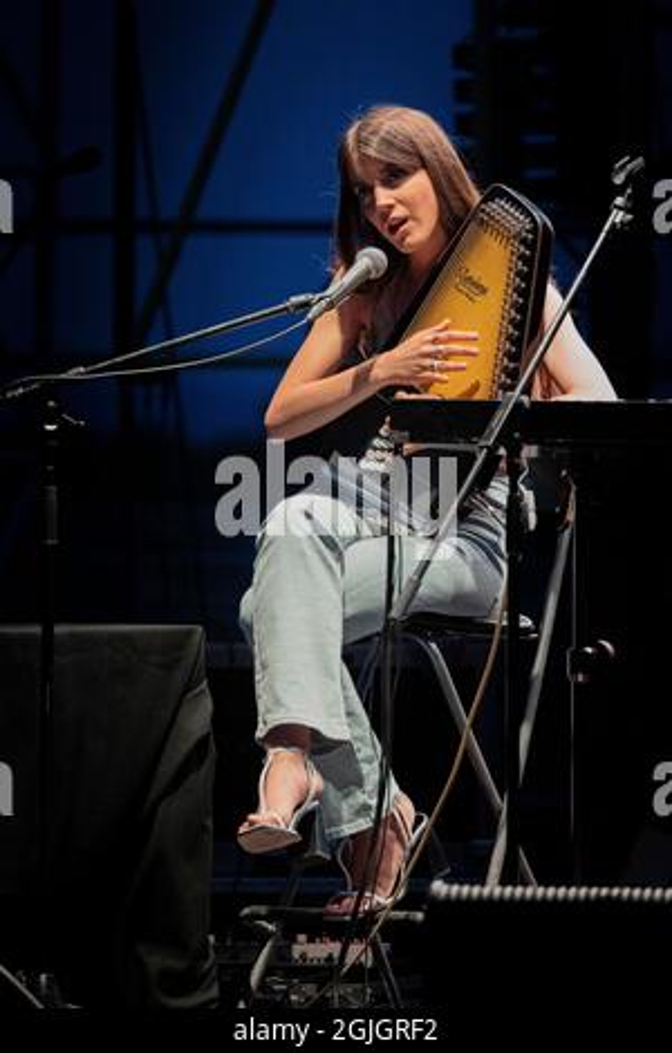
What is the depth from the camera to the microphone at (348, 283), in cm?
505.2
